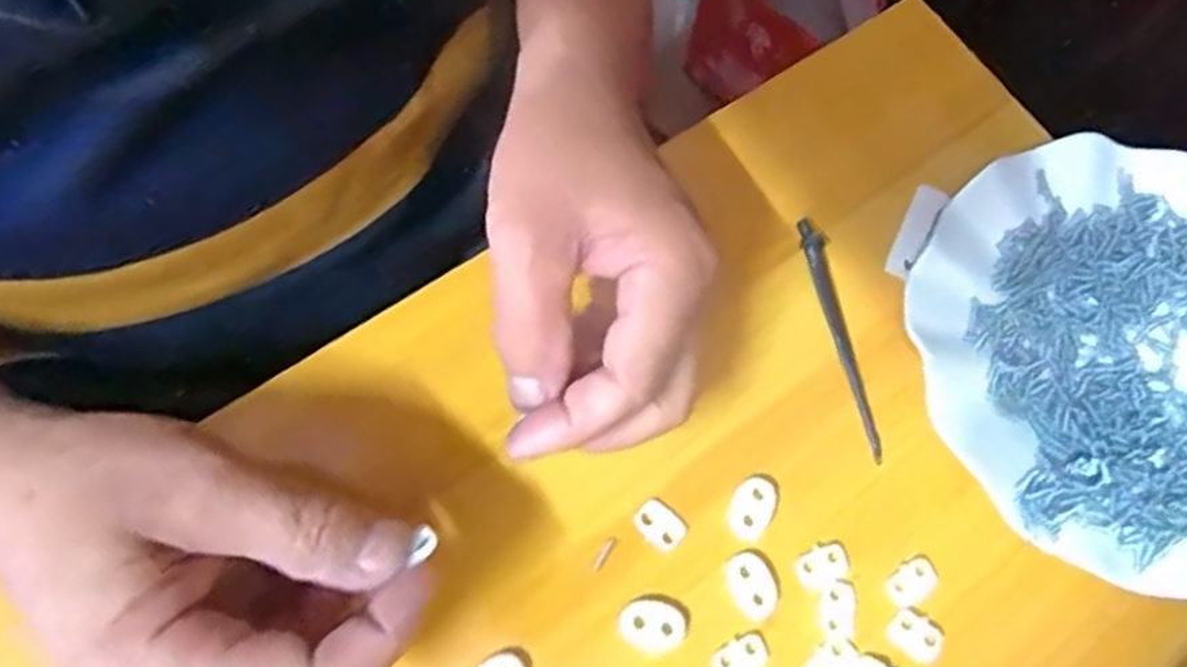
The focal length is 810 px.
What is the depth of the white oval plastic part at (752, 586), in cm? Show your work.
Edge pixels: (735, 554), (768, 616)
True size parallel to the image plane ≈ 2.6 cm
Size in the image = √((768 − 735)² + (616 − 554)²) = 70 px
Depth = focal length × true size / size in the image = 810 × 2.6 / 70 = 30.1 cm
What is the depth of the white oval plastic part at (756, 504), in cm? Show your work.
Edge pixels: (752, 476), (752, 541)
True size parallel to the image plane ≈ 2.5 cm
Size in the image = 541 − 476 = 65 px
Depth = focal length × true size / size in the image = 810 × 2.5 / 65 = 31.2 cm
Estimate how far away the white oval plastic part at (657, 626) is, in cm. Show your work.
Edge pixels: (618, 624), (688, 624)
True size parallel to the image plane ≈ 2.5 cm
Size in the image = 688 − 618 = 70 px
Depth = focal length × true size / size in the image = 810 × 2.5 / 70 = 28.9 cm
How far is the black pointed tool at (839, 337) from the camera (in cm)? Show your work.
Edge pixels: (808, 219), (875, 462)
True size parallel to the image plane ≈ 10.6 cm
Size in the image = √((875 − 808)² + (462 − 219)²) = 252 px
Depth = focal length × true size / size in the image = 810 × 10.6 / 252 = 34.1 cm
